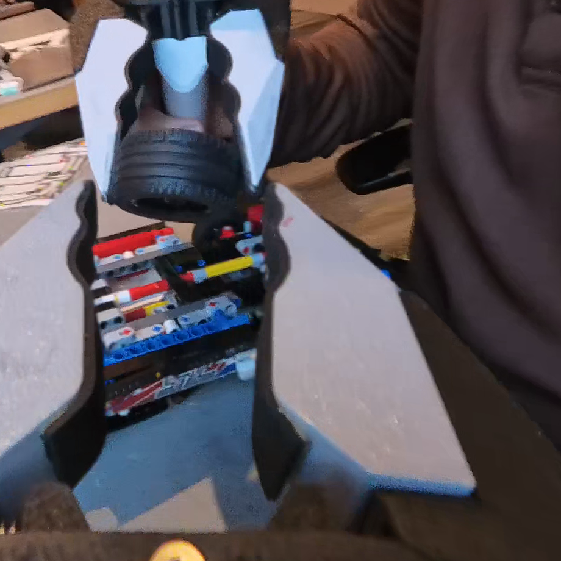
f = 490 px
Prompt: Tell me the distance from the viewpoint to the wheel at (177, 175).
[1] 3 in [2] 6 in [3] 2 in [4] 11 in
Response: 2

Prompt: From the wheel at (177, 175), how far is pixel (546, 347)?
[1] 46 in [2] 14 in [3] 8 in [4] 26 in
Response: 3

Prompt: Is it the case that pixel (269, 432) lies farther from the camera than pixel (546, 347)?
[1] Yes [2] No
Response: 2

Prompt: Can you see whether pixel (130, 321) or pixel (437, 111) is farther from the camera?
[1] pixel (437, 111) [2] pixel (130, 321)
Response: 1

Prompt: I want to know how far the chassis at (173, 311) is from the counter at (161, 463).
[1] 3 in [2] 1 in
Response: 1

Prompt: From the camera, how far is the chassis at (173, 311)?
[1] 10 in [2] 21 in [3] 5 in
Response: 1

